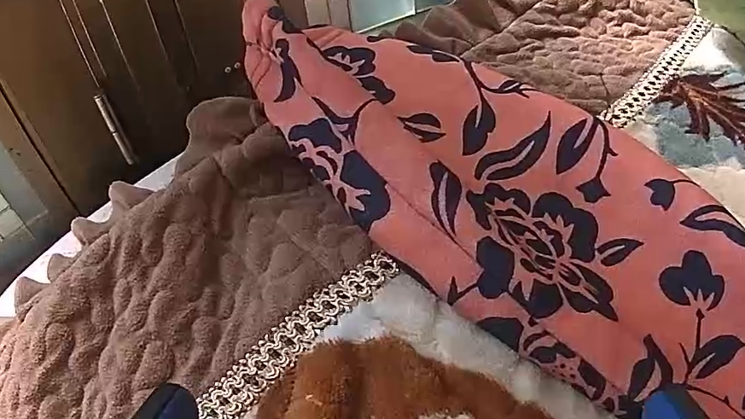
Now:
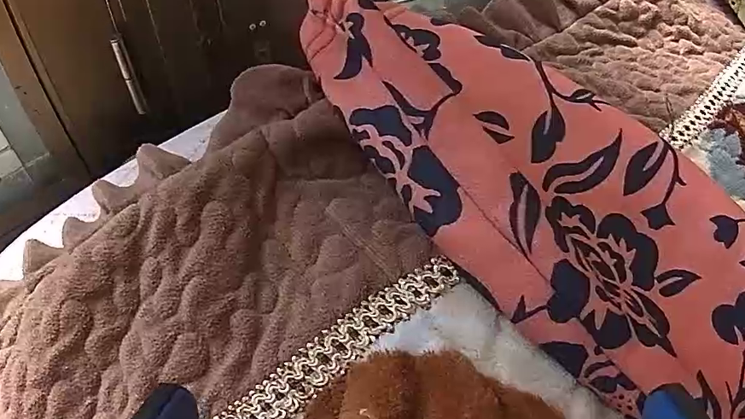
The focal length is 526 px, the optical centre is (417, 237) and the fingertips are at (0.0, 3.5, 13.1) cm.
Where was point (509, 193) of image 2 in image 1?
[430, 181]
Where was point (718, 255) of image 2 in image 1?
[657, 219]
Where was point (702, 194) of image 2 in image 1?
[637, 163]
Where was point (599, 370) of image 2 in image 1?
[536, 341]
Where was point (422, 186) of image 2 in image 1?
[354, 187]
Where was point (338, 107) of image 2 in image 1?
[278, 126]
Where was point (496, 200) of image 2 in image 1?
[418, 190]
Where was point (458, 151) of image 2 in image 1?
[381, 150]
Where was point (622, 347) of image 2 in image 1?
[554, 315]
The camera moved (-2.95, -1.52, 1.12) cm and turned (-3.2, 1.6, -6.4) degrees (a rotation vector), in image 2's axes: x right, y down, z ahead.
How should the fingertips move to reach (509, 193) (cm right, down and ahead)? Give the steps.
In image 1: (430, 181)
Lens distortion: small
With the camera's turn undone = (430, 181) rotated by (3.2, -1.6, 6.4) degrees = (423, 152)
Shift in x = 423 − 509 = -86 px
Pixels from centre = 423 − 417 = 6 px
Depth = (focal length × move right − pixels from centre × move ahead) / shift = (526 × (-2.95) − 6 × 1.12) / (-86) = (-1551.7 − 6.72) / (-86) = -1558.42 / (-86) = 18.1 cm
Right of the camera = (x − centre x) × depth / focal length = (509 − 417) × 18.1 / 526 = 3.2 cm
Down from the camera = (y − centre y) × depth / focal length = (193 − 237) × 18.1 / 526 = -1.5 cm
From the fingertips = (right, down, depth) − fingertips = (3.2, -1.5, 18.1) − (0.0, 3.5, 13.1) = (3.2, -5.0, 5.0) cm
Would closing now pinch that exact spot? no
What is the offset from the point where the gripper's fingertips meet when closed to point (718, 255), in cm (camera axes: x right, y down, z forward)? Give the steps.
In image 1: (657, 219)
Lens distortion: too large to triangulate
Estimated depth ≈ 18.8 cm
Right of the camera ≈ 12.2 cm
Down from the camera ≈ 0.7 cm
From the fingertips = (right, down, depth) − fingertips = (12.2, 0.7, 18.8) − (0.0, 3.5, 13.1) = (12.2, -2.8, 5.7) cm
Would closing now pinch that exact spot? no
